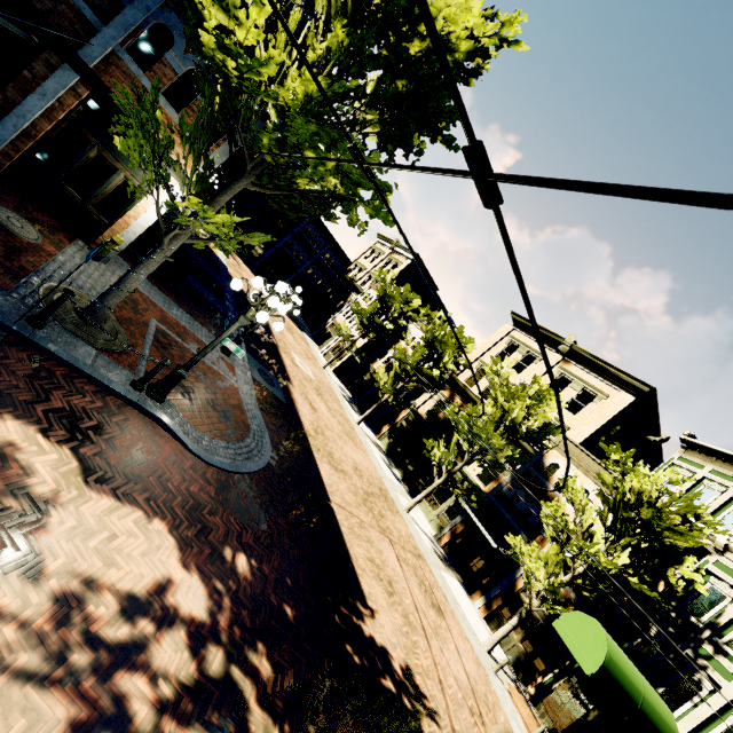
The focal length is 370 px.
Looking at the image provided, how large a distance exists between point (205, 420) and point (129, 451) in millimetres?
2828

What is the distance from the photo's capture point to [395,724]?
23.9 ft

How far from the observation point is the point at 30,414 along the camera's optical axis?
524 cm

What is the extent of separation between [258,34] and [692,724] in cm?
2082

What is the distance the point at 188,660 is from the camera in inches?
185

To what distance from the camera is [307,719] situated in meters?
5.61

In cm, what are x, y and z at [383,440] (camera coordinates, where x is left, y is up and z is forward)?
(-133, -593, 2942)

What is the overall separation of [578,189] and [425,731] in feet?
35.9

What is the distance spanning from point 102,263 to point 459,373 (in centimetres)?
2436

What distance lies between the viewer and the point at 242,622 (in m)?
5.84

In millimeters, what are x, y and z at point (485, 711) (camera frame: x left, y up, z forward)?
(-3618, -10541, 11188)

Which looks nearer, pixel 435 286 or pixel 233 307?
pixel 233 307

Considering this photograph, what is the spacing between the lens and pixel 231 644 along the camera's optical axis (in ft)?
17.7

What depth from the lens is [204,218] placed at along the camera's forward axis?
6070 mm

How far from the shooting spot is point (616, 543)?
14.6 meters

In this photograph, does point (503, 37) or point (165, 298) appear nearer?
point (503, 37)

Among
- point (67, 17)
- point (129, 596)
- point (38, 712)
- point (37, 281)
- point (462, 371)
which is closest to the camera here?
point (38, 712)

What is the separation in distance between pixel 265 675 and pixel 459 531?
58.7 feet

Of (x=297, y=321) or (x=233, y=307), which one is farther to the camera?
(x=297, y=321)

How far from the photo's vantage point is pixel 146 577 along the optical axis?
16.4 ft

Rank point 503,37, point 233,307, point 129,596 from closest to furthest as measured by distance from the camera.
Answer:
1. point 129,596
2. point 503,37
3. point 233,307

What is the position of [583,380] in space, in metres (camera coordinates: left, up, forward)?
(-13.78, -0.91, 23.27)

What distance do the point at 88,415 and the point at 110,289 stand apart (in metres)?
2.90
